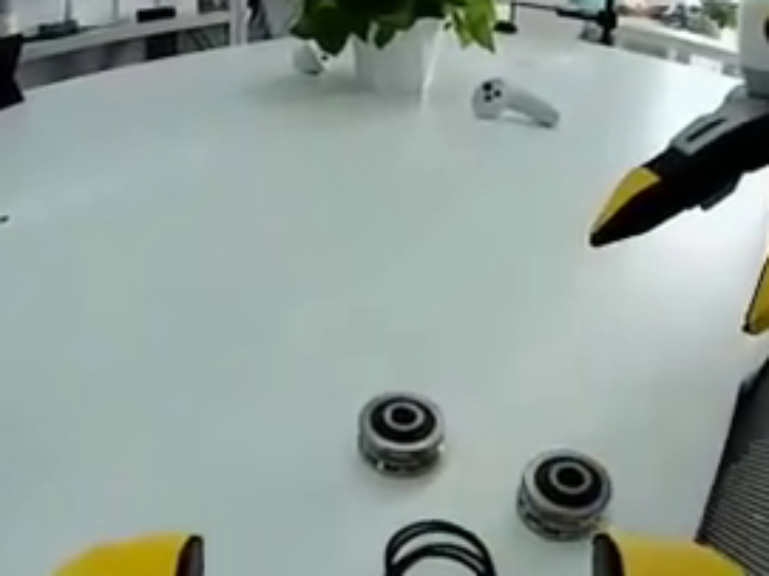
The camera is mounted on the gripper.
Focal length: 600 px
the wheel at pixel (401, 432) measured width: 4.0 cm
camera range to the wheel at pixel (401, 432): 27.2 cm
